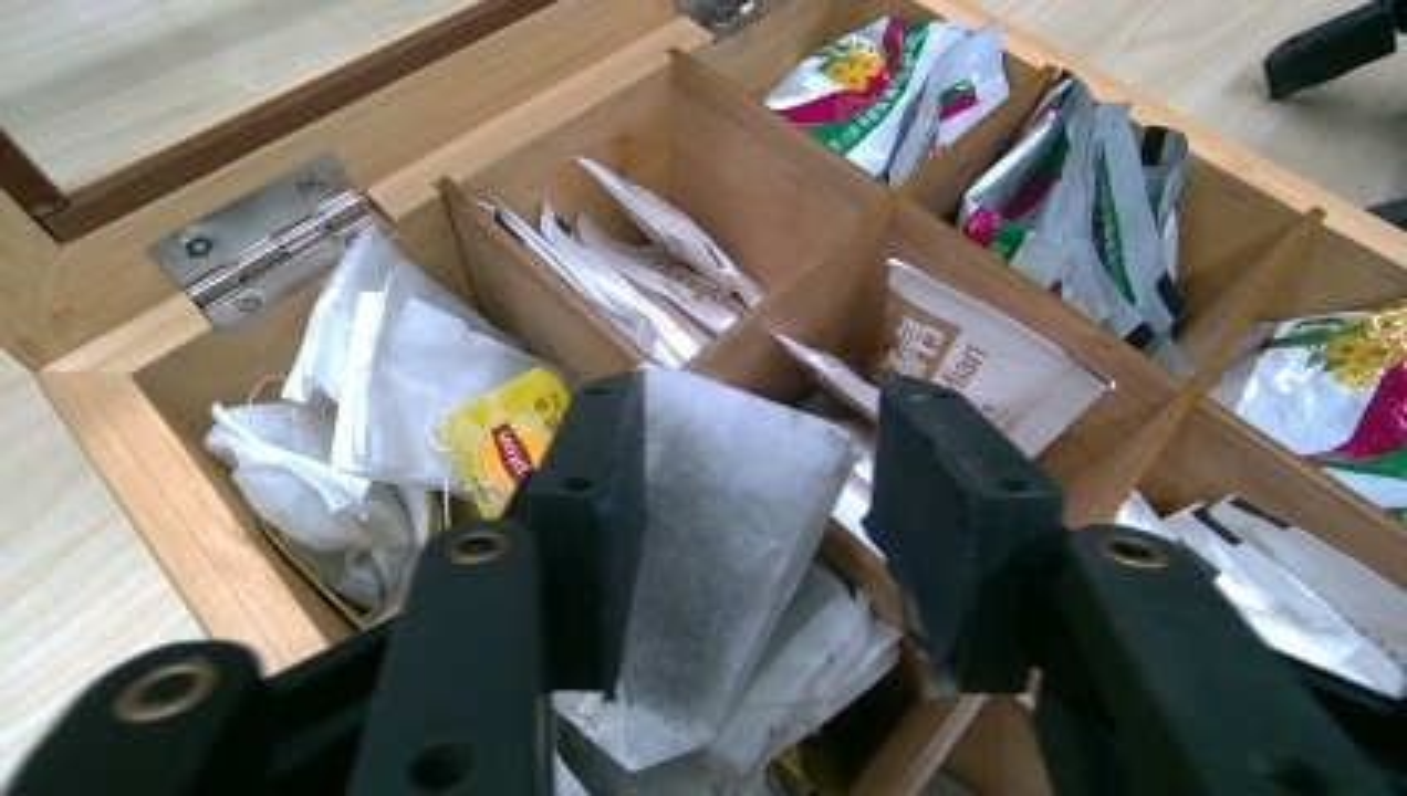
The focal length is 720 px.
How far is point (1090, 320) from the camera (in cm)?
14.2
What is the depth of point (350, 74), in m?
0.147
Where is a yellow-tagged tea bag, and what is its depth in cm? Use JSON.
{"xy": [506, 439], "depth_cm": 13.8}
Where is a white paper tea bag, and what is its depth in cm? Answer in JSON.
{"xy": [731, 532], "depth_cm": 10.4}
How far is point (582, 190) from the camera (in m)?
0.183
